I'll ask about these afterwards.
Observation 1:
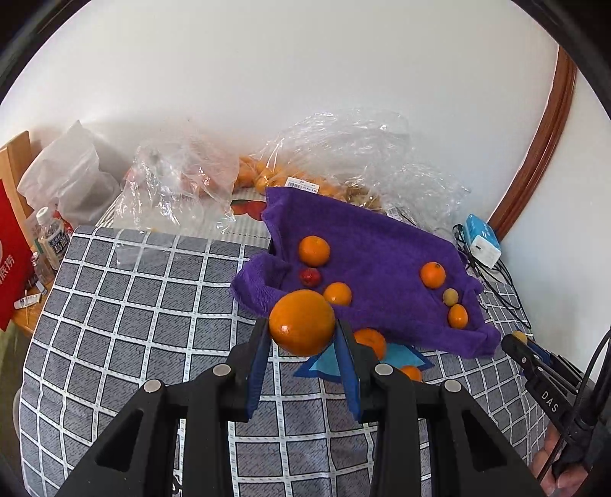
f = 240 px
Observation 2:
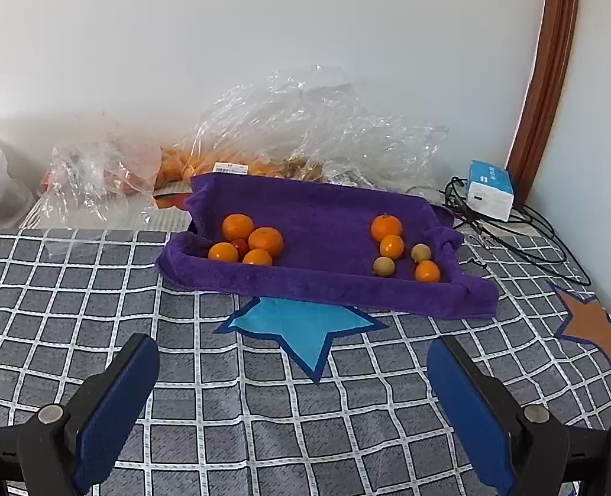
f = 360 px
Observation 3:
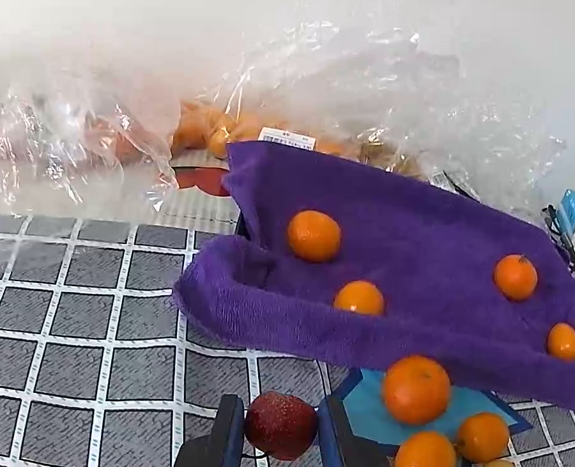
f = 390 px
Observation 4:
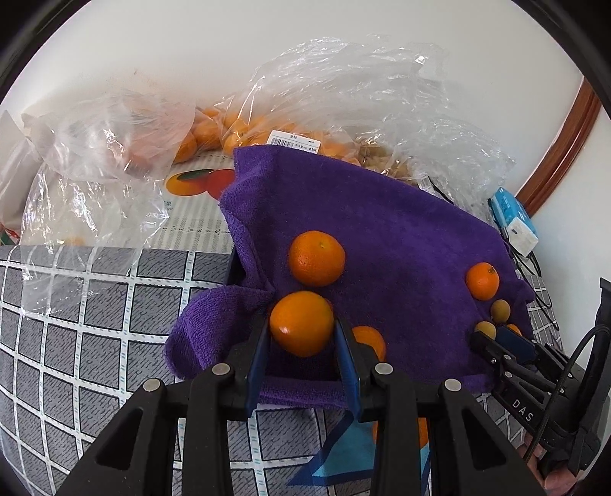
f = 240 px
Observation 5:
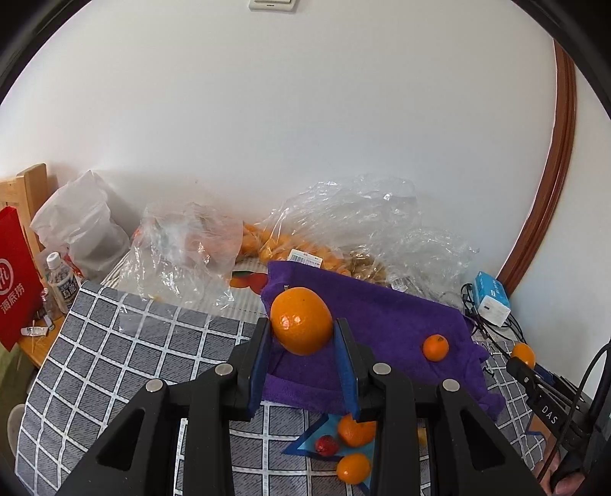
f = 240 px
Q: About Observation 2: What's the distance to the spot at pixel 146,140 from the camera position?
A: Approx. 58 cm
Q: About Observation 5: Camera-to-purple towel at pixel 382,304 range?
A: Approx. 37 cm
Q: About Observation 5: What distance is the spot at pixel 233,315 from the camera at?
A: Approx. 30 cm
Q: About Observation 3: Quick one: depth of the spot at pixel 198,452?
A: Approx. 8 cm
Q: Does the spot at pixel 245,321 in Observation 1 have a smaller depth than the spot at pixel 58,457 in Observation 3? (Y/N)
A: N
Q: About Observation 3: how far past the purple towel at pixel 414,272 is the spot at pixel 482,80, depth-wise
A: Approx. 16 cm
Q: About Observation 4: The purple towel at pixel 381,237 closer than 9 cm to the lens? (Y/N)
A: N
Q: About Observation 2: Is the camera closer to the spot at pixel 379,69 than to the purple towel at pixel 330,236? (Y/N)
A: N
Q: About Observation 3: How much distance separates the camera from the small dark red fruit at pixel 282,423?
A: Approx. 11 cm
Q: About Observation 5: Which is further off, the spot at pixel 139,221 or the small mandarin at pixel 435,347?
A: The spot at pixel 139,221
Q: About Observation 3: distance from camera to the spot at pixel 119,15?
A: Approx. 38 cm
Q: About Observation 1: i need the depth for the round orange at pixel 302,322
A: Approx. 11 cm
